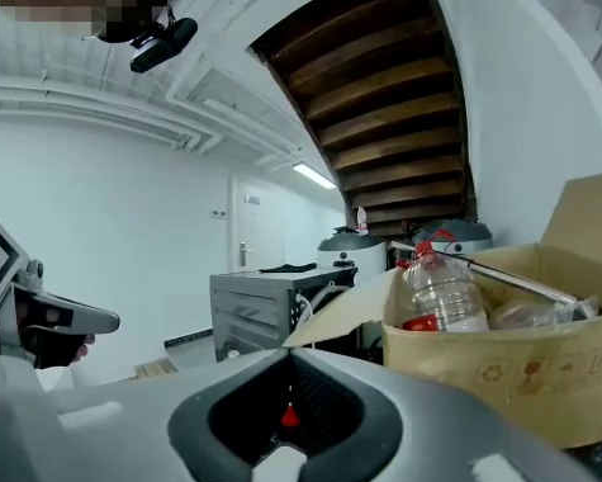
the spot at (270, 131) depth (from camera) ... 2.00 meters
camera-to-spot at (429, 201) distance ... 1.91 meters
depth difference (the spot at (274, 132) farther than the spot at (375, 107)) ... 0.68 meters
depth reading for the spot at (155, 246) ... 1.64 meters
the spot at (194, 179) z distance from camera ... 2.05 meters
